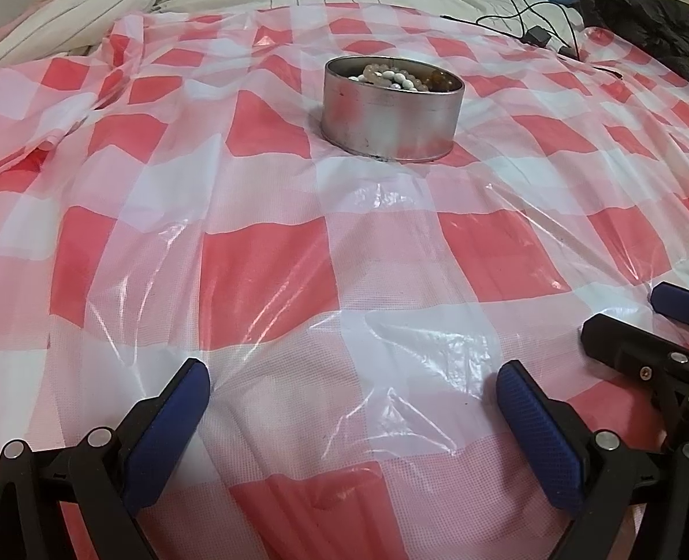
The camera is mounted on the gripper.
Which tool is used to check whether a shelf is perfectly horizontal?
A spirit level
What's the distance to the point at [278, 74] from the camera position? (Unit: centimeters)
Roughly 25.1 cm
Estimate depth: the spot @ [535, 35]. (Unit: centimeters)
Roughly 52.8 cm
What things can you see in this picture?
A round metal tin holding small beads or balls, a checked plastic sheet, some black cables, and black gripper fingers with blue pads.
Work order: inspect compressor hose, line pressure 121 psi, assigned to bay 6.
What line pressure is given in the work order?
121 psi
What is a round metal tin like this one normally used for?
It is normally used to hold and store small items or food.
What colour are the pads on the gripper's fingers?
Dark blue
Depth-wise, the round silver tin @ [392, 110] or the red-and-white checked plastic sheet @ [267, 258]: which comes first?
The red-and-white checked plastic sheet
